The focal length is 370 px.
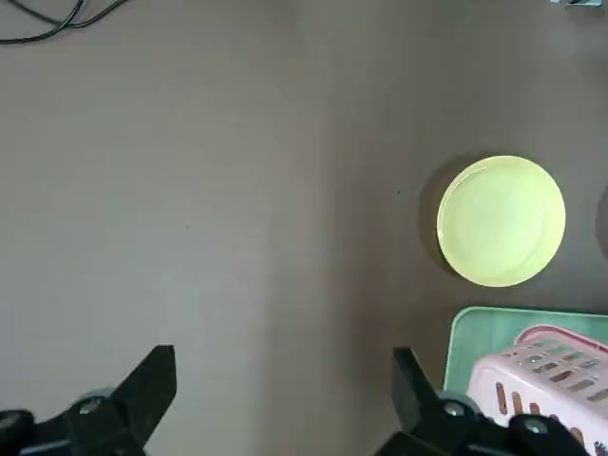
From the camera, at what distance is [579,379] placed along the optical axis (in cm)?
31.1

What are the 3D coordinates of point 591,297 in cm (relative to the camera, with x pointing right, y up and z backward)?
(42.9, -9.7, -54.9)

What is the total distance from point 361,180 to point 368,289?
15.6 cm

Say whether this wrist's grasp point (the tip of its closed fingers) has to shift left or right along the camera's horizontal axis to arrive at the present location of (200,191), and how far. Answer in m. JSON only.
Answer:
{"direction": "left", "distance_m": 0.137}

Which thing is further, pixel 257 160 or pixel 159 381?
pixel 257 160

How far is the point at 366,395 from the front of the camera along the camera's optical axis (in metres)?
0.552

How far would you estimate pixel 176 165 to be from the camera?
0.508 meters

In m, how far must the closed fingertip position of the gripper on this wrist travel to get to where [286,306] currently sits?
0.382

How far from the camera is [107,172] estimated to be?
0.505 metres

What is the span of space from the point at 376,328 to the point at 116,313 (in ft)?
1.239

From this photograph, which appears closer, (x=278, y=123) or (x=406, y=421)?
(x=406, y=421)

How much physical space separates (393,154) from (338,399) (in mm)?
370

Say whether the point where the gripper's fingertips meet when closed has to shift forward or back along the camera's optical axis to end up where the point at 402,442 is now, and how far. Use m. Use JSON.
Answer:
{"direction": "back", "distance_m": 0.079}

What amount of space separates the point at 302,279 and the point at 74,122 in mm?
380

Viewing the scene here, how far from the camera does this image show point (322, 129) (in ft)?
1.670

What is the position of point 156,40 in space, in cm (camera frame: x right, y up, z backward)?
(-20.0, 25.9, -48.9)

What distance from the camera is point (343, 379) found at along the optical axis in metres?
0.549

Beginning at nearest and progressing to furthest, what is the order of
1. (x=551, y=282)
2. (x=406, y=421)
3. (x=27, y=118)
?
1. (x=406, y=421)
2. (x=27, y=118)
3. (x=551, y=282)

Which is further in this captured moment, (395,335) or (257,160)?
(395,335)

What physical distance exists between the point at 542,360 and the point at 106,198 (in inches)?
21.79

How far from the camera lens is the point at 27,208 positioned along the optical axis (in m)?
0.507

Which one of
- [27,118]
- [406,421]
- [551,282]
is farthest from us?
[551,282]

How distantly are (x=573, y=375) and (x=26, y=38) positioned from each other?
732mm

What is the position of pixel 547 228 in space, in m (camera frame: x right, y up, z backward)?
(0.349, 0.007, -0.527)

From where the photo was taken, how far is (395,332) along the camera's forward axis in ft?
1.784

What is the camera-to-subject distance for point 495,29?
50.2cm

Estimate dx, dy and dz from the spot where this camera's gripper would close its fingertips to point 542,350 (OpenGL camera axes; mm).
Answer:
(245, -66, -208)
